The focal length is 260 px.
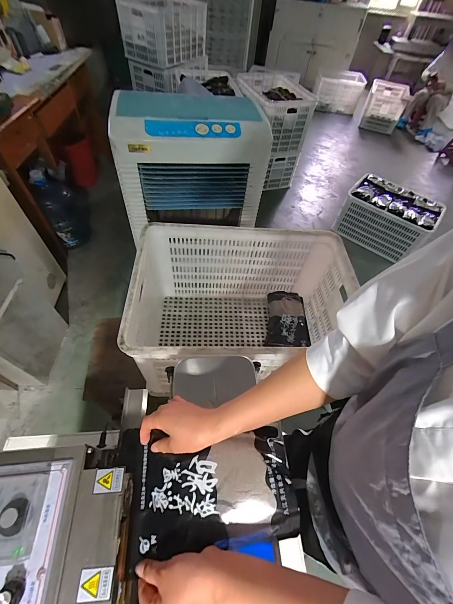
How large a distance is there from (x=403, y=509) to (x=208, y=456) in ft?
0.84

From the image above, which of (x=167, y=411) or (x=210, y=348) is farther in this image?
(x=210, y=348)

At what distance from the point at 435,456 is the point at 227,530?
0.28 m

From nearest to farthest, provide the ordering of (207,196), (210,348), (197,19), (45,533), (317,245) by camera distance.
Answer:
1. (45,533)
2. (210,348)
3. (317,245)
4. (207,196)
5. (197,19)

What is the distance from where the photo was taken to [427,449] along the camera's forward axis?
20.3 centimetres

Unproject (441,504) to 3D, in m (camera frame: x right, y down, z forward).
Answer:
(0.153, 0.144, 0.188)

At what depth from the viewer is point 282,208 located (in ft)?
7.60

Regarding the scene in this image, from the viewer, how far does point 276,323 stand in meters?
1.02

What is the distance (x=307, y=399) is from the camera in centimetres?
36.3

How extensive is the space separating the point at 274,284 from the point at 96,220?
54.98 inches

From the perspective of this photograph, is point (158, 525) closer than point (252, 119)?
Yes

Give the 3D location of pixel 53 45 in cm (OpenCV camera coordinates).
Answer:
(-103.3, -153.1, 157.8)

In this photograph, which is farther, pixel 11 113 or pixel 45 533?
pixel 11 113

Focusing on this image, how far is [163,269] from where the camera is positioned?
0.96 metres

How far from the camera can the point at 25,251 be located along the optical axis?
129.9 cm

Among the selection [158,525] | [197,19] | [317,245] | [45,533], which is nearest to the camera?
[45,533]

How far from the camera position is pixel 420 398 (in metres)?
0.21

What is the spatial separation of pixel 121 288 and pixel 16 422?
82.9 centimetres

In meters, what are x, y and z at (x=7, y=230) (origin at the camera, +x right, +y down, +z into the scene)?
(-0.992, -0.324, 1.198)

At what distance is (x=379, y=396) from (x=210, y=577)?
269mm

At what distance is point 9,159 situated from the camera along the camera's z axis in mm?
1211

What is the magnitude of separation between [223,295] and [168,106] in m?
0.77

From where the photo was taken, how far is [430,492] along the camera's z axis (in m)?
0.19
